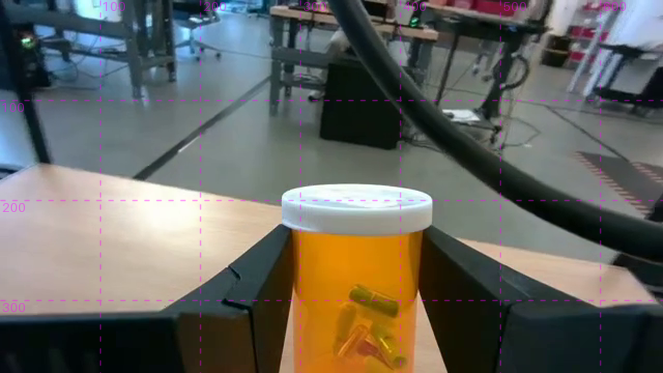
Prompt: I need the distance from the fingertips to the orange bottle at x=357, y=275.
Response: 22 mm.

